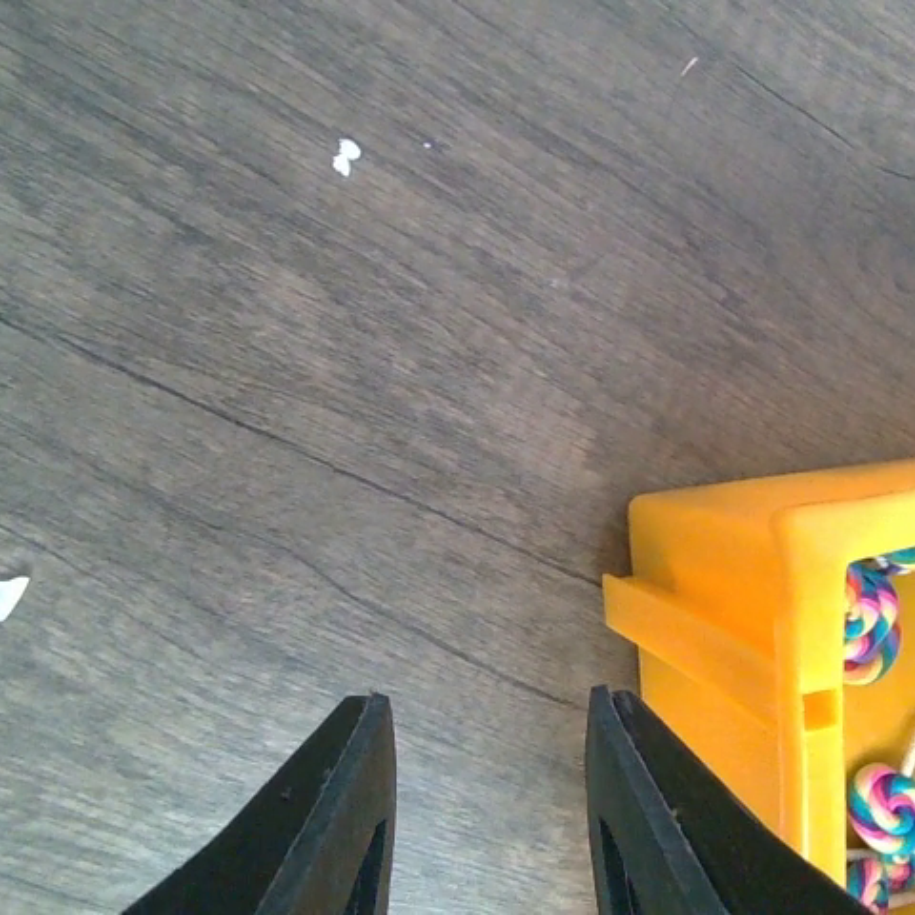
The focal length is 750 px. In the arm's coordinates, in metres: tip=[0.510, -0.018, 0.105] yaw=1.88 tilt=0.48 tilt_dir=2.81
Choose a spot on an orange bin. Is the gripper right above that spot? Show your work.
Orange bin: pixel (729, 605)
Where the gripper would land: (380, 586)
Offset right in the image ~ 0.064 m
Offset up in the image ~ 0.003 m
Image right, in the arm's axes = (cos(yaw), sin(yaw)) = (cos(1.88), sin(1.88)) = (-0.304, 0.953)
Image up, in the arm's axes = (-sin(yaw), cos(yaw)) = (-0.953, -0.304)
Move = offset right * image right + offset up * image up = 0.064 * (-0.304, 0.953) + 0.003 * (-0.953, -0.304) = (-0.022, 0.060) m
Target = tip + move = (0.510, -0.018) + (-0.022, 0.060) = (0.488, 0.042) m
Distance to move = sqrt((-0.022)**2 + 0.060**2) = 0.064 m
Lined up (within 0.02 m)? 0.064 >= 0.02, so no
